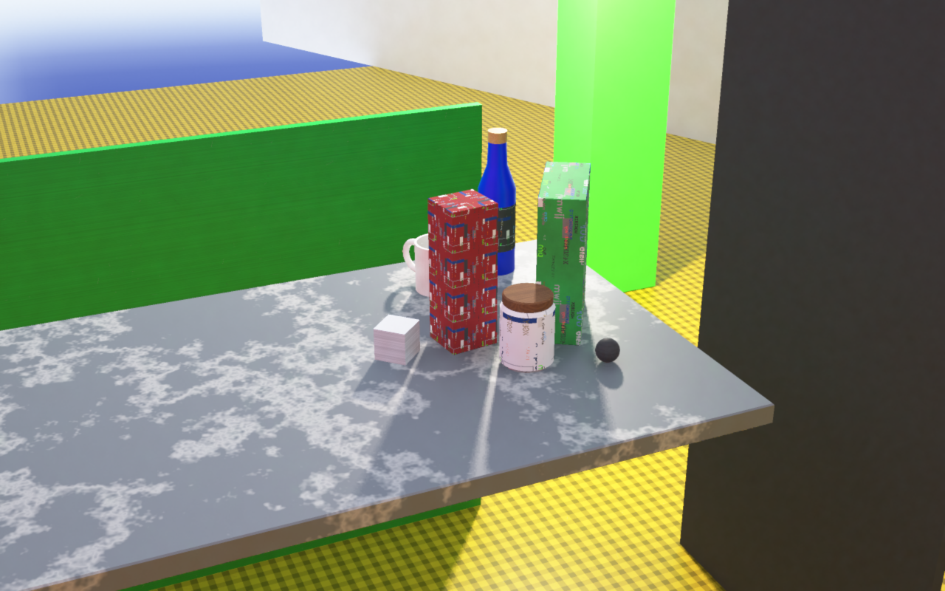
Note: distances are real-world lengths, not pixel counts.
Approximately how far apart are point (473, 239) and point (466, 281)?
60mm

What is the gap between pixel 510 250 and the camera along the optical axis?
6.048 feet

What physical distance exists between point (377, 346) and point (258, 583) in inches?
37.74

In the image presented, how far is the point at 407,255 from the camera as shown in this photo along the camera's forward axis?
5.998ft

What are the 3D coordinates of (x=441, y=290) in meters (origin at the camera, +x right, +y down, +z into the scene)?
(-0.042, -0.007, 1.590)

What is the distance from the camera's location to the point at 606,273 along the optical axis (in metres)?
3.553

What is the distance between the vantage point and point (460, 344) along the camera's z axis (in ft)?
5.258

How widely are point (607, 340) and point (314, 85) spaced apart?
182.04 inches

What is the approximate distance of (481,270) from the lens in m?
1.575

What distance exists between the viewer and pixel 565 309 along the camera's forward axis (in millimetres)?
1609

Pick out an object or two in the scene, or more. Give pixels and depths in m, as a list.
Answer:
- block (396,340): 1.565 m
- bottle (503,194): 1.796 m

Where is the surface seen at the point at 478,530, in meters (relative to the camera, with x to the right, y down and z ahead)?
(0.012, 0.505, 2.495)

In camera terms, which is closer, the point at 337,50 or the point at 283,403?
the point at 283,403

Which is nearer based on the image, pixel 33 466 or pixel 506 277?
pixel 33 466

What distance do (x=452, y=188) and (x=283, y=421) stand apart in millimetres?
900

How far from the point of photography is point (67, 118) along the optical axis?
5.388m

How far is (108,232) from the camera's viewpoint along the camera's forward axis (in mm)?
2001

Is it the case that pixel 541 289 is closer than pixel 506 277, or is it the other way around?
pixel 541 289
